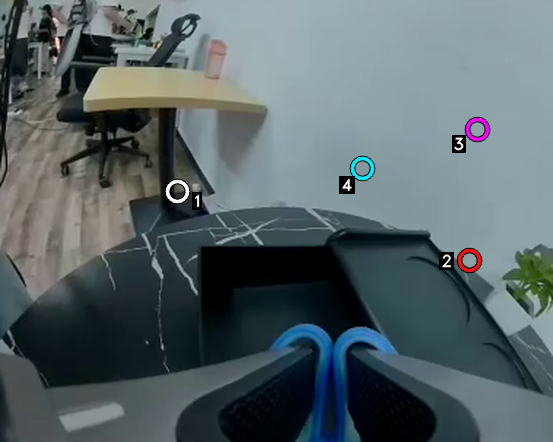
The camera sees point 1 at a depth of 153 centimetres.
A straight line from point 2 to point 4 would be 37 centimetres long.
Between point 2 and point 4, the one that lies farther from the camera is point 4.
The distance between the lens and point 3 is 31 centimetres.
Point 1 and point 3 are 162 centimetres apart.
